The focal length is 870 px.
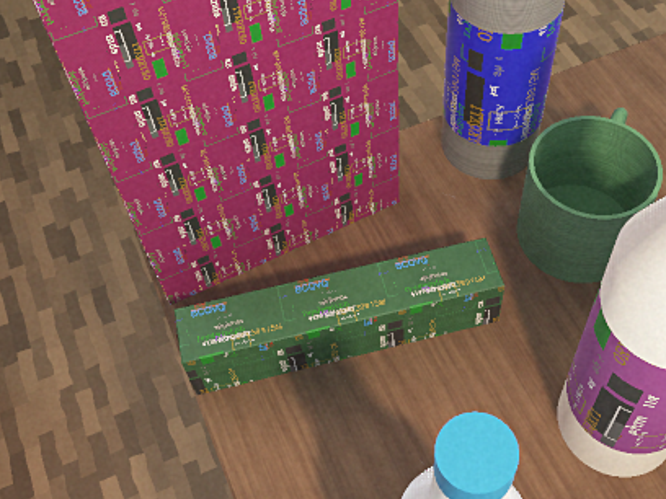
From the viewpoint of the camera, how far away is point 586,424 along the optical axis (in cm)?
49.9

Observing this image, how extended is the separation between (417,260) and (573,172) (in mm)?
156

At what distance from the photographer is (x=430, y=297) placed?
55.2cm

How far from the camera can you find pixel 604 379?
1.474 ft

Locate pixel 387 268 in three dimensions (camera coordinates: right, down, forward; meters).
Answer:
(0.036, 0.012, 0.566)

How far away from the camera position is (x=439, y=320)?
0.572 m

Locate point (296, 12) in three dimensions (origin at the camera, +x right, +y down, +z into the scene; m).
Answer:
(-0.020, -0.128, 0.465)

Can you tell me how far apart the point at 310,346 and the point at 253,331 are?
0.128ft

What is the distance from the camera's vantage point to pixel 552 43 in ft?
1.845

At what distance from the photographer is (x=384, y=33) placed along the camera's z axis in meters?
0.508

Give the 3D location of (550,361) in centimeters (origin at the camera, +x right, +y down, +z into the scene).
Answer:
(14.6, 7.5, 57.5)

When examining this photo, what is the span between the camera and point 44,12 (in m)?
0.398

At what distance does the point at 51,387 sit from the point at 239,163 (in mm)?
1144

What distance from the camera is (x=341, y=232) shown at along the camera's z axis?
0.644 m

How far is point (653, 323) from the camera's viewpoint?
38.2 centimetres
